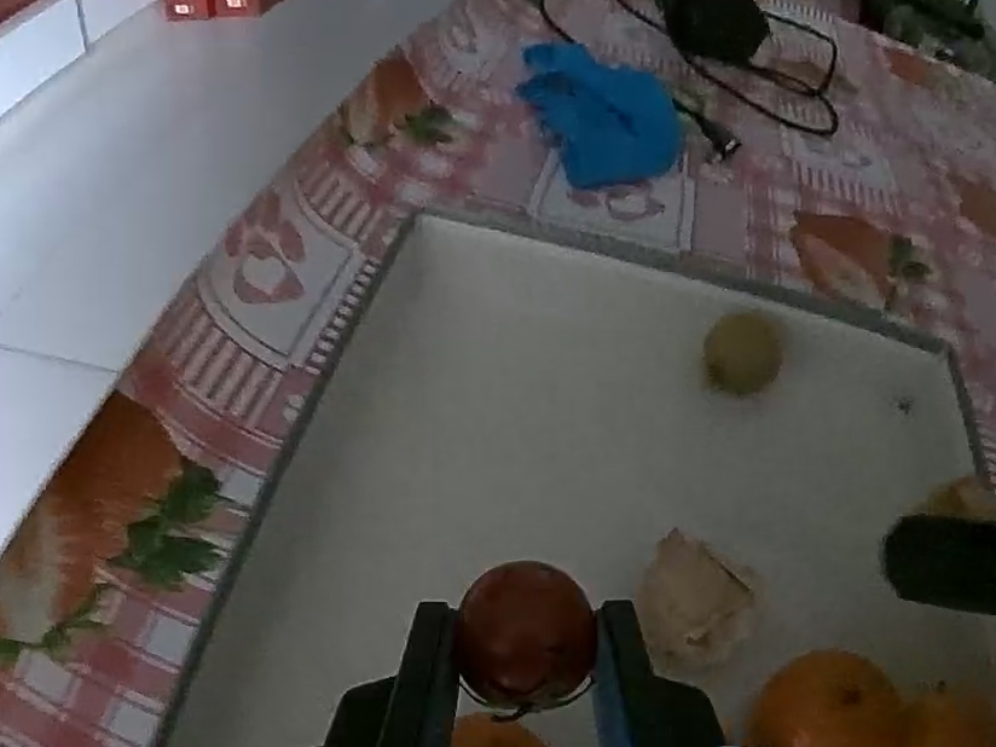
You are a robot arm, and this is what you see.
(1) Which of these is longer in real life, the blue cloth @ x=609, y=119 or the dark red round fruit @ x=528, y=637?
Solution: blue cloth
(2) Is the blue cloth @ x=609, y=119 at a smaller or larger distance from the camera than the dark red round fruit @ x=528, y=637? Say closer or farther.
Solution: farther
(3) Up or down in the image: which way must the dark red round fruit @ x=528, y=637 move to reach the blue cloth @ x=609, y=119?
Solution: up
